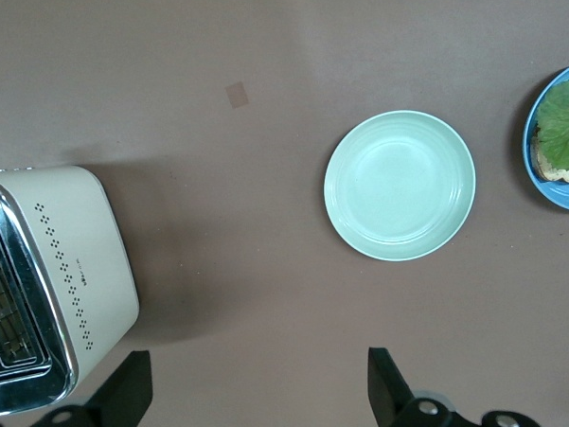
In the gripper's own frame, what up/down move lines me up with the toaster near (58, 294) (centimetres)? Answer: 3.2 centimetres down
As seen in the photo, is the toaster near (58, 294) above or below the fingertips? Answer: Above
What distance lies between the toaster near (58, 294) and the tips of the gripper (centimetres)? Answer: 30.0 centimetres
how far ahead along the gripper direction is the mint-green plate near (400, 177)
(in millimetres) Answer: 342 millimetres
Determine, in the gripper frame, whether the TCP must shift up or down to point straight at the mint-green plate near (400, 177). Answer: Up
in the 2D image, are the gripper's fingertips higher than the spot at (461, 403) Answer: Yes
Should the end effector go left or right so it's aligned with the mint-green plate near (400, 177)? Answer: Right
